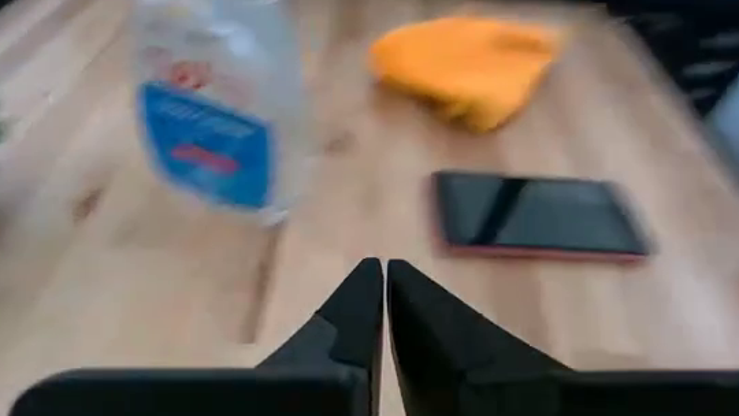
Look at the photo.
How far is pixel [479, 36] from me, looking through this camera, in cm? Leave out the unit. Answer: 42.0
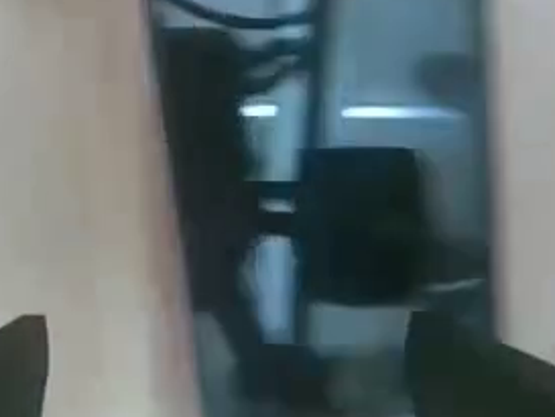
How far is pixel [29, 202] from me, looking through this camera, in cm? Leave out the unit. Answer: 14.3
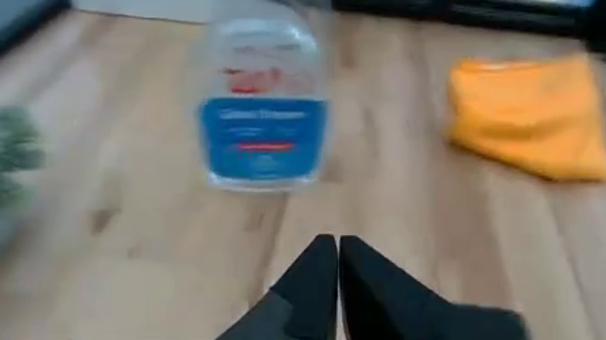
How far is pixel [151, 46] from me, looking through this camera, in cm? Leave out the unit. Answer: 57.0
